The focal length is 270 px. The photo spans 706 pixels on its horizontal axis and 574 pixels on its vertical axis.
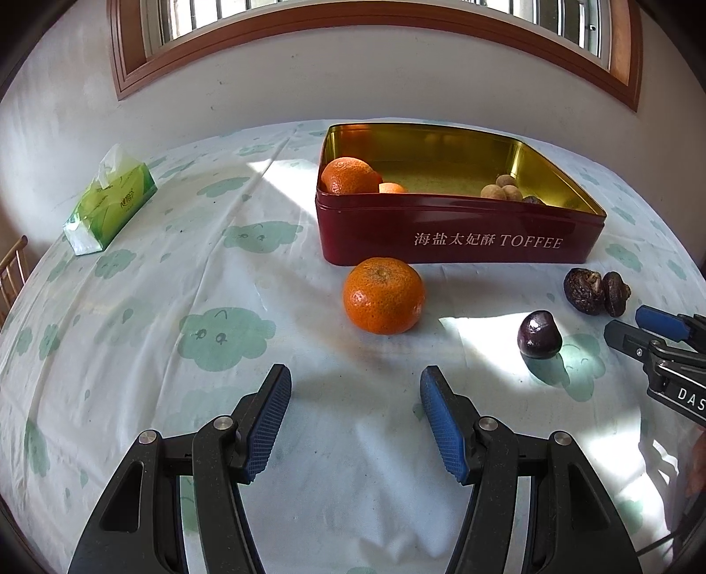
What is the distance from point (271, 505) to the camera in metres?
0.088

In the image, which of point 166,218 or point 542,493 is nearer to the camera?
point 542,493

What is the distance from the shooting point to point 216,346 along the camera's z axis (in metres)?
0.140

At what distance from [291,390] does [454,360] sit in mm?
83

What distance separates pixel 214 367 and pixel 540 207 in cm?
22.0

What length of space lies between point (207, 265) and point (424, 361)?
0.167 m

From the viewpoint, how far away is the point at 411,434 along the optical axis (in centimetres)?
10.8

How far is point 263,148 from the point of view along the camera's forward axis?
35.4cm

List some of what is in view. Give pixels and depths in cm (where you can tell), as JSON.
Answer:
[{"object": "red toffee tin", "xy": [459, 239], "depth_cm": 16.2}, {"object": "dark plum", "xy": [539, 334], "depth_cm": 11.7}, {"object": "green tissue pack", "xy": [110, 201]}]

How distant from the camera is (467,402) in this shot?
0.085 m

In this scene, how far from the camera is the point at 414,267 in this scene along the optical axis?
17.5 centimetres

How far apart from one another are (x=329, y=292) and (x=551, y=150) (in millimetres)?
556

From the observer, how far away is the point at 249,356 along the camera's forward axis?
13.7 cm

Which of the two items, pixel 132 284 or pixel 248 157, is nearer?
pixel 132 284

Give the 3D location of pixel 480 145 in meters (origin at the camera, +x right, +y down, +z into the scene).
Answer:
(0.151, -0.185, 0.264)

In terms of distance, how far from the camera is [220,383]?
12.6 centimetres

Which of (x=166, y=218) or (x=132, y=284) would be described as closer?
(x=132, y=284)

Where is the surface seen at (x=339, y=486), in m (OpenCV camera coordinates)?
(-0.007, 0.079, 0.095)
